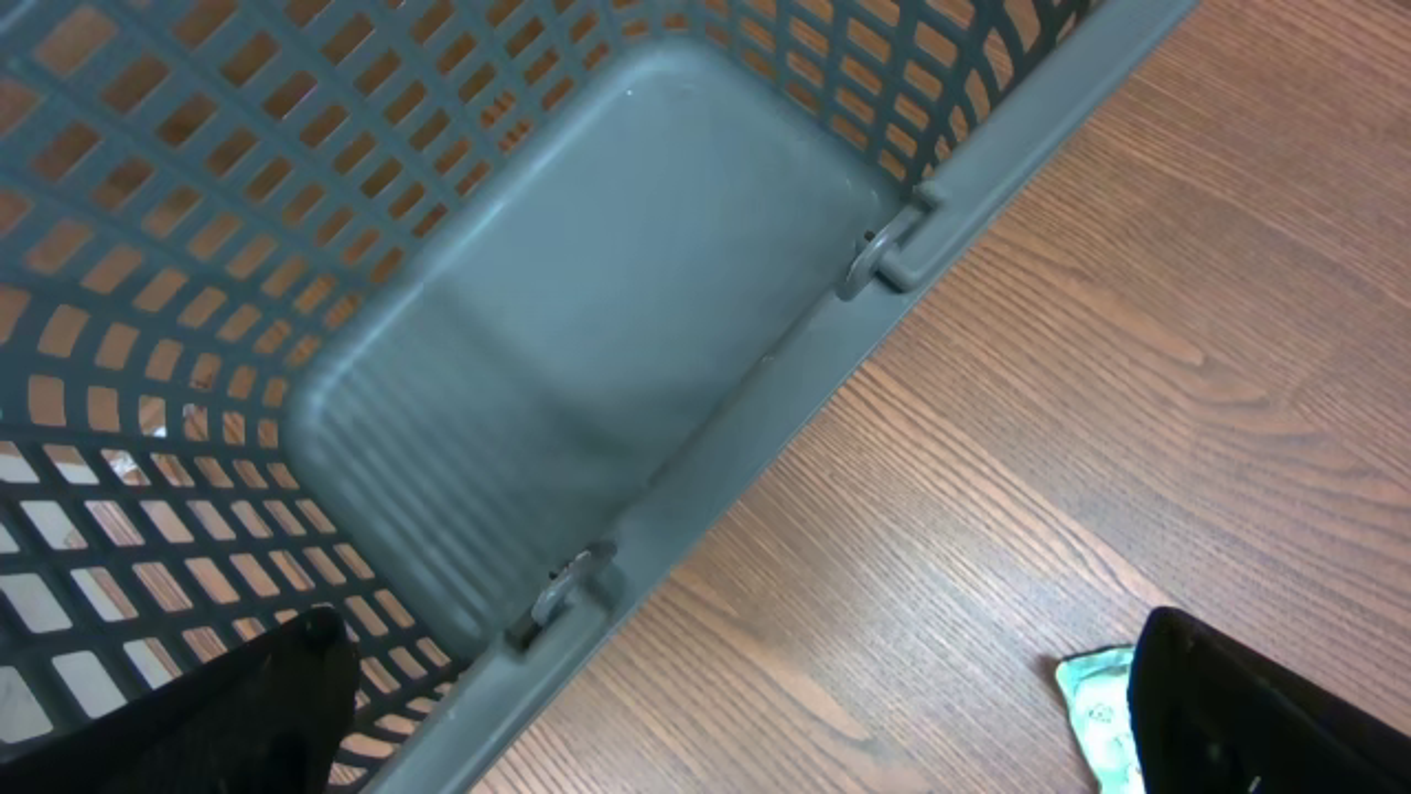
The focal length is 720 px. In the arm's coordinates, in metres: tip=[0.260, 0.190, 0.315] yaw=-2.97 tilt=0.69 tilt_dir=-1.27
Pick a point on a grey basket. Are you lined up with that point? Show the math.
Grey basket: pixel (464, 261)
Going straight down, the gripper lands at: (767, 589)
Error right in the image ≈ -0.188 m
Error up in the image ≈ 0.196 m
Image right, in the arm's axes = (cos(yaw), sin(yaw)) = (cos(-2.97), sin(-2.97)) = (-0.985, -0.171)
Image up, in the arm's axes = (-sin(yaw), cos(yaw)) = (0.171, -0.985)
Move = error right × image right + error up × image up = -0.188 × (-0.985, -0.171) + 0.196 × (0.171, -0.985) = (0.219, -0.161) m
New position = tip + move = (0.260, 0.190) + (0.219, -0.161) = (0.479, 0.029) m
Length of the move = √(0.219² + (-0.161)²) = 0.272 m
Lined up (within 0.02 m)? 0.272 ≥ 0.02, so no
